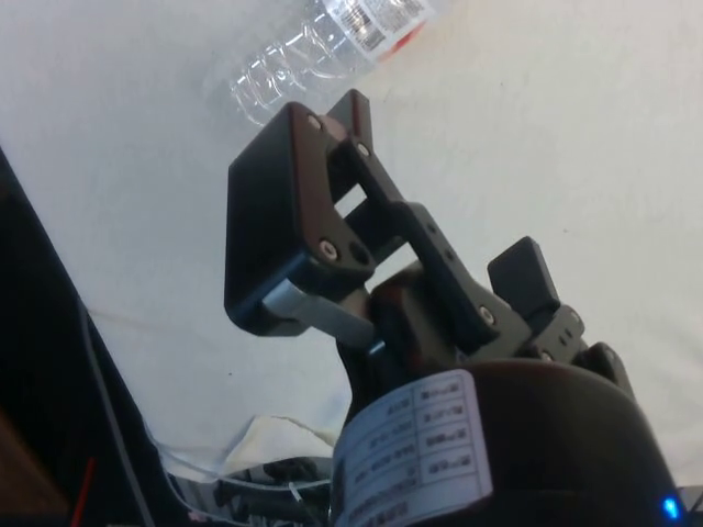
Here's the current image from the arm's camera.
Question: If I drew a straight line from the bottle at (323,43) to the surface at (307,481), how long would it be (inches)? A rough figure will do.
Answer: ~24 in

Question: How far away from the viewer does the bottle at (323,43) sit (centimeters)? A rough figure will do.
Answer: ~43 cm

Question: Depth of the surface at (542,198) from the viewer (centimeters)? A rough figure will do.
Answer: ~56 cm

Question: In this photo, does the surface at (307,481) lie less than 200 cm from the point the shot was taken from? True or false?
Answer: True

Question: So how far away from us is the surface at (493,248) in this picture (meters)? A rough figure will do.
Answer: ~0.60 m

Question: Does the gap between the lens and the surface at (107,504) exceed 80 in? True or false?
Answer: False

